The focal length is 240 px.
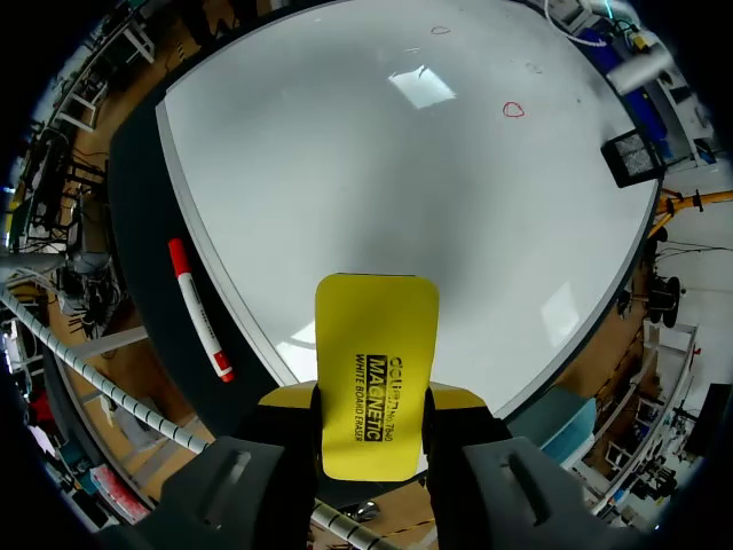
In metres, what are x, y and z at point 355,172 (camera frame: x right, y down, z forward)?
(-0.014, -0.088, 0.183)

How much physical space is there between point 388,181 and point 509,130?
155mm

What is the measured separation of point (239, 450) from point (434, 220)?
19.2 centimetres

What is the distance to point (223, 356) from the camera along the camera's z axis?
18.1cm

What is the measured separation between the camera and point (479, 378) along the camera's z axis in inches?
7.72

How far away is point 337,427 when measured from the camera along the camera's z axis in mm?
87

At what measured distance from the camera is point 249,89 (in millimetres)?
173

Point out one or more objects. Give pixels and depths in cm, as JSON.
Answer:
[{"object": "flat yellow magnetic eraser", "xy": [376, 343], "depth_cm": 8.6}]

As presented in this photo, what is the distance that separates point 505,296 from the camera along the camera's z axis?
0.19 meters

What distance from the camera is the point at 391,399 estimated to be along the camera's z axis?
0.09 m

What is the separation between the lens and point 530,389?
0.20 metres

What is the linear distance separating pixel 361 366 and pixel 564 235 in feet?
0.82

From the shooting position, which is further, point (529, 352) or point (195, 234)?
point (529, 352)

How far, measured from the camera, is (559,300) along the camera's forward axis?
0.20 m

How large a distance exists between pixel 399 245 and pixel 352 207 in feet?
0.16

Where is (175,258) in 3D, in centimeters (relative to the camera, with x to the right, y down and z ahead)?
(-18.6, -2.1, 17.1)
